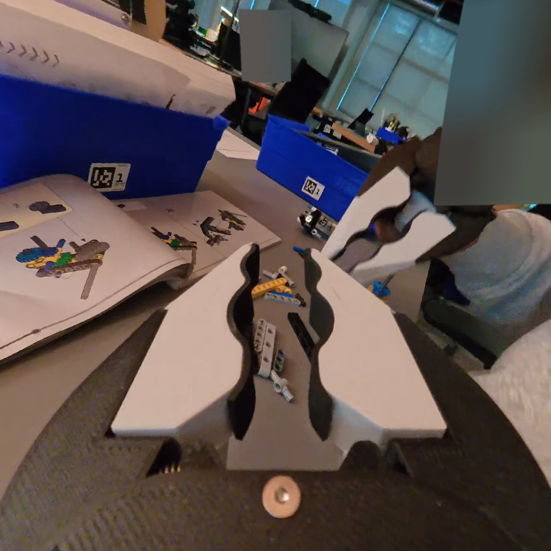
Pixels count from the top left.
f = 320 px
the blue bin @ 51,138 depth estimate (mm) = 240
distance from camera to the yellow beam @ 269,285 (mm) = 318
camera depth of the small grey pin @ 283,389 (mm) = 222
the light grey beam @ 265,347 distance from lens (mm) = 244
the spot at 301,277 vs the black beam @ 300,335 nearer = black beam @ 300,335
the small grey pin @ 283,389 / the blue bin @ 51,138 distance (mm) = 247
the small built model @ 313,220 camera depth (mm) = 490
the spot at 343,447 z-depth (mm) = 74
